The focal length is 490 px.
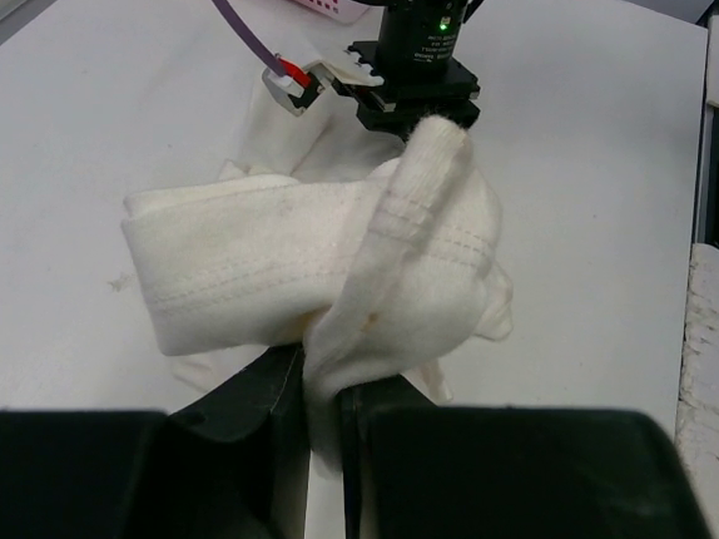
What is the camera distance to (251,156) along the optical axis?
0.45 metres

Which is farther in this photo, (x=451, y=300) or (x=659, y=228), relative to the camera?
(x=659, y=228)

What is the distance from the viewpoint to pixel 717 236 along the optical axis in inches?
18.31

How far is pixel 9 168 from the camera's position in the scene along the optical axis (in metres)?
0.41

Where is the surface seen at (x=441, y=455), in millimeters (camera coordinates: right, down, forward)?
(6, 13, 34)

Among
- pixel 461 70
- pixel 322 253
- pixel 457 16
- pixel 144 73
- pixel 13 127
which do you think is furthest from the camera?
pixel 144 73

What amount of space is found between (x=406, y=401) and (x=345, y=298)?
0.02 metres

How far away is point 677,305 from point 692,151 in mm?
197

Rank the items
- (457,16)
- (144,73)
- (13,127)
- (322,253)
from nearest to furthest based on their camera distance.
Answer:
(322,253)
(457,16)
(13,127)
(144,73)

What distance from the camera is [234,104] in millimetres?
475

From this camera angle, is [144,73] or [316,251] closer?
[316,251]

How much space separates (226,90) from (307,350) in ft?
1.48

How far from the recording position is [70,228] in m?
0.39

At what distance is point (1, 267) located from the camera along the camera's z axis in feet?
1.21

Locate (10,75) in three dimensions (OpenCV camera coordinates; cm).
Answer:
(-33.6, -18.6, 45.9)

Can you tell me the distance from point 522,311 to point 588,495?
0.40 meters

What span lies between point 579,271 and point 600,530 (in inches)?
17.39

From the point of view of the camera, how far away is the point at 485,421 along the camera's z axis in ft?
0.11

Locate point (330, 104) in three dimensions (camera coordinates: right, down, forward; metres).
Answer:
(-0.030, -0.165, 0.489)

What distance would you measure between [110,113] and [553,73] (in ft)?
1.54

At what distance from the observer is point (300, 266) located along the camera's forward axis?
0.09 meters

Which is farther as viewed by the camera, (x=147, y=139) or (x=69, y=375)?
(x=147, y=139)

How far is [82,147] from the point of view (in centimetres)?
43.0
